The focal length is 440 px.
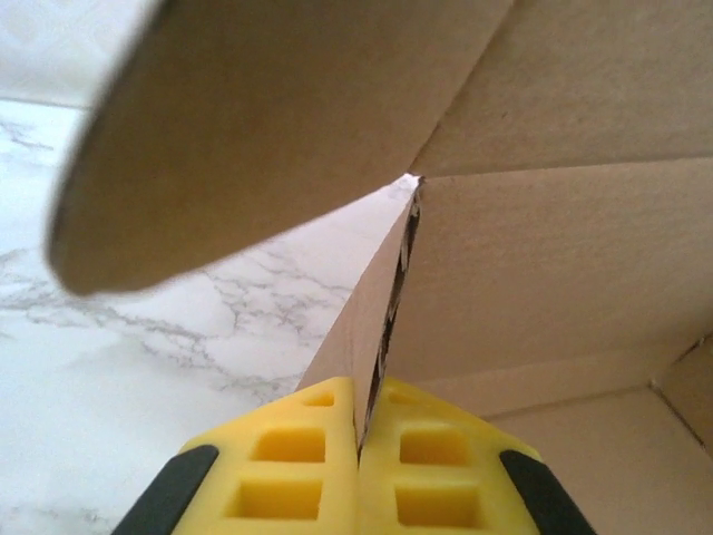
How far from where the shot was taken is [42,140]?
33.9cm

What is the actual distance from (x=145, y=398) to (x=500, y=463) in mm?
220

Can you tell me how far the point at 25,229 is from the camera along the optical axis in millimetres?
280

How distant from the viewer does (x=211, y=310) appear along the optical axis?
278 millimetres

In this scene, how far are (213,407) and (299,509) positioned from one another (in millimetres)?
195

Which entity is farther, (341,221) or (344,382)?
(341,221)

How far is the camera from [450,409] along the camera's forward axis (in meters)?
0.08

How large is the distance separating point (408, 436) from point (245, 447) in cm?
2.5

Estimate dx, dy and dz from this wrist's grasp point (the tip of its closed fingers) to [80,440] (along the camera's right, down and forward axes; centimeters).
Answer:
(-13.4, 5.5, 11.3)

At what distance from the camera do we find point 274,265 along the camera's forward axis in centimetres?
31.7

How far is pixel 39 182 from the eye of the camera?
1.019 feet

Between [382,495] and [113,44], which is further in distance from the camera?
[113,44]

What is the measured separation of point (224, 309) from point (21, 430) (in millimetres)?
118

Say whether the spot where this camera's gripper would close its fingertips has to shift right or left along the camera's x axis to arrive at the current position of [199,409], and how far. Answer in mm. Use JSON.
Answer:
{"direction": "left", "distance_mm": 85}

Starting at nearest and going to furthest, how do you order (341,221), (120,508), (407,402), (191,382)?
(407,402) < (120,508) < (191,382) < (341,221)

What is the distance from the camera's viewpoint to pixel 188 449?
63 millimetres

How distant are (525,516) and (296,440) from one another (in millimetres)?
36

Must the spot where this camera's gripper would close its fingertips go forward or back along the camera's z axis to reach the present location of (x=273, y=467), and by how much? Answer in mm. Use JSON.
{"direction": "back", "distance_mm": 36}

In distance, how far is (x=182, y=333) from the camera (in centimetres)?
26.2

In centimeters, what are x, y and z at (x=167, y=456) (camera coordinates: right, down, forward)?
(-9.3, 9.5, 21.5)

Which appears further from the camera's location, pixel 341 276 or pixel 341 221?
pixel 341 221

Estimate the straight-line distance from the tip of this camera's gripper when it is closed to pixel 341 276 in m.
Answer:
0.23

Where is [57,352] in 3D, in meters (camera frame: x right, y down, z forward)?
(-0.161, 0.047, 0.233)

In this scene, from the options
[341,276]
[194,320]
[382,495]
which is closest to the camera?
[382,495]

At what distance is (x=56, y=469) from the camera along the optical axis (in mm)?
198

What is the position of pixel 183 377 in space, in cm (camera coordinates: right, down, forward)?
(-9.6, 6.3, 24.4)
